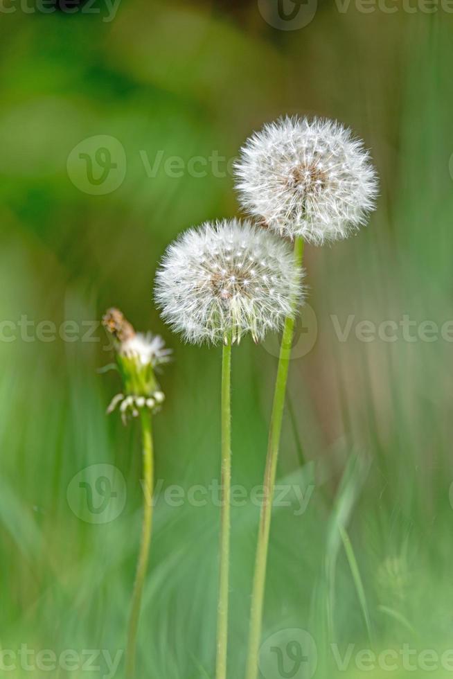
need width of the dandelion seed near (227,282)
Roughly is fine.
44 mm
